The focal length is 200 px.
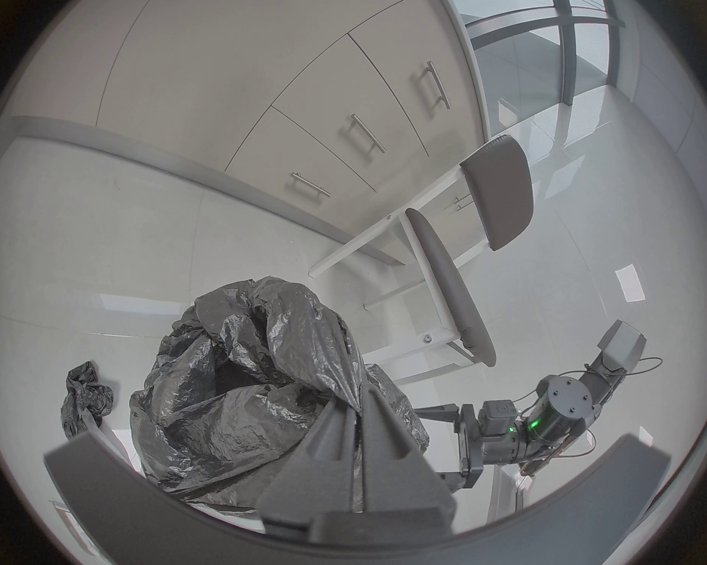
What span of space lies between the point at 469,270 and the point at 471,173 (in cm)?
89.9

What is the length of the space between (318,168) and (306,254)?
0.333 m

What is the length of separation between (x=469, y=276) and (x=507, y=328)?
0.408m

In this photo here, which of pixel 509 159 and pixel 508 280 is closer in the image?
pixel 509 159

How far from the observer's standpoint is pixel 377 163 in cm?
55.7

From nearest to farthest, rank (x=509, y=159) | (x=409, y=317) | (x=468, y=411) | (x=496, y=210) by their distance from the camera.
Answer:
(x=468, y=411)
(x=509, y=159)
(x=496, y=210)
(x=409, y=317)

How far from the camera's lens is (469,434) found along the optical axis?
17.2 centimetres

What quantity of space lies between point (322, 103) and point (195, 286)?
20.14 inches

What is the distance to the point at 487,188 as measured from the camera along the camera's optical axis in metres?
0.437

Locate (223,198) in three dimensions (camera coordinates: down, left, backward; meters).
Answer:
(-0.268, 0.415, -0.529)

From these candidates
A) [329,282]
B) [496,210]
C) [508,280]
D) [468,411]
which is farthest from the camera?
[508,280]

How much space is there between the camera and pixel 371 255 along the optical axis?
3.945 feet

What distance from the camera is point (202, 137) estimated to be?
0.323m

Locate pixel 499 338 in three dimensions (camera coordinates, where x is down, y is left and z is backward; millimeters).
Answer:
(341, -885, -989)

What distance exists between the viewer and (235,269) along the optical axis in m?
0.484

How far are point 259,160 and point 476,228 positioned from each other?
1245mm

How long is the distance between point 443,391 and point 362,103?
4.919ft

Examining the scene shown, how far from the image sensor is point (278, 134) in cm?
39.3

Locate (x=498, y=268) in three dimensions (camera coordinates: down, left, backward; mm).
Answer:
(-86, -904, -1051)

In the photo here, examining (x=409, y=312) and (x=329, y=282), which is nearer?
(x=329, y=282)

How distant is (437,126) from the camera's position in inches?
18.08

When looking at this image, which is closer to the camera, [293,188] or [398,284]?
[293,188]

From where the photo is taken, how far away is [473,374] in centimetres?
104.3
